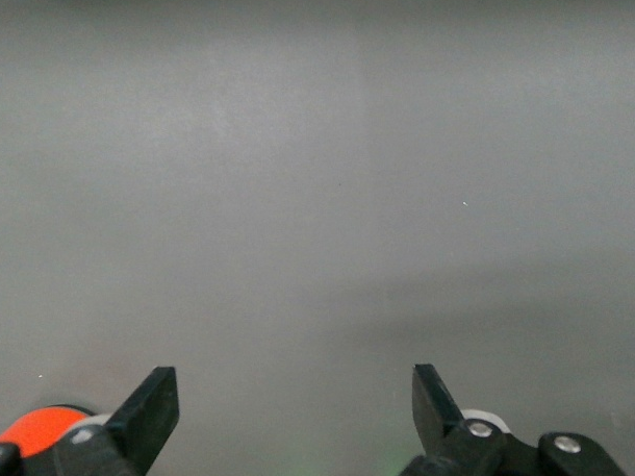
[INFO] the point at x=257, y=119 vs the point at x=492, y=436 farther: the point at x=257, y=119
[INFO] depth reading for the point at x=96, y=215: 610 mm
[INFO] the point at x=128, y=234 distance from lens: 614 mm
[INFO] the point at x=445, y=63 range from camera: 576 mm
